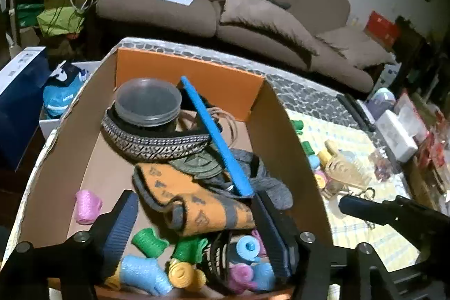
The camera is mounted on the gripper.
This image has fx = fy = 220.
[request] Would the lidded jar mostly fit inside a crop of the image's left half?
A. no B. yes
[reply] B.
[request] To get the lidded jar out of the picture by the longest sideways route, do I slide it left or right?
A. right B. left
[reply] A.
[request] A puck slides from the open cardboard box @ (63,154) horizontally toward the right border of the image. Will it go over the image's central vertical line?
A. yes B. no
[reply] A.
